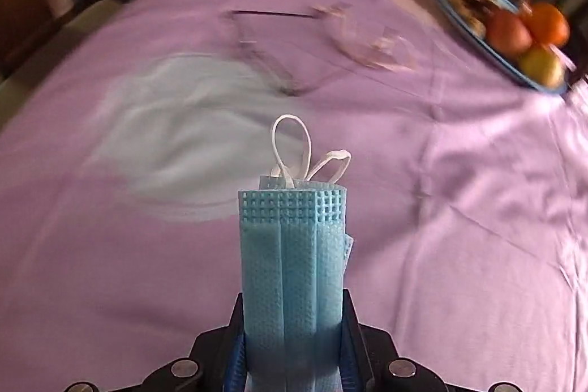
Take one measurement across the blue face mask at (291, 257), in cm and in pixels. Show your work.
Real size ~ 3.2 cm
Edges: (241, 259), (348, 256)
Size in pixels = sqrt((348 - 241)**2 + (259 - 256)**2) = 107 px
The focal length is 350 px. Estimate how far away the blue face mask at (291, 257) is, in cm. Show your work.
Distance from the camera = focal length * real size / size in pixels = 350 * 3.2 / 107 = 10.5 cm
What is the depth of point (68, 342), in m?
0.164
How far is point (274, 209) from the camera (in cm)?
9.8
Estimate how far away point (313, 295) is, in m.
0.100
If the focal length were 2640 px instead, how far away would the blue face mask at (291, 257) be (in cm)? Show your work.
Distance from the camera = focal length * real size / size in pixels = 2640 * 3.2 / 107 = 79.0 cm
